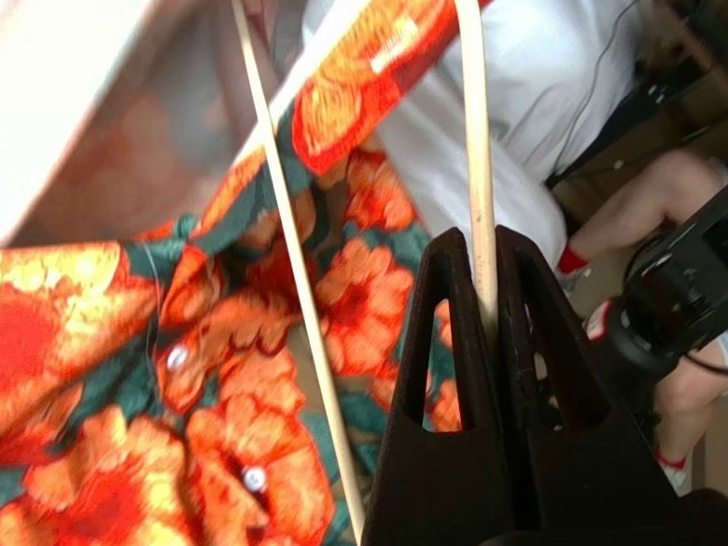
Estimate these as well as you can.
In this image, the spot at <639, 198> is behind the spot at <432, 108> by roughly 73 cm.
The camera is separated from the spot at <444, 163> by 63 cm.
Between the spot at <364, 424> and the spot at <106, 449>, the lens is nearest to the spot at <106, 449>.
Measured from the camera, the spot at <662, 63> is 122 cm away.
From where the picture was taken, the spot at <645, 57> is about 125 cm away.
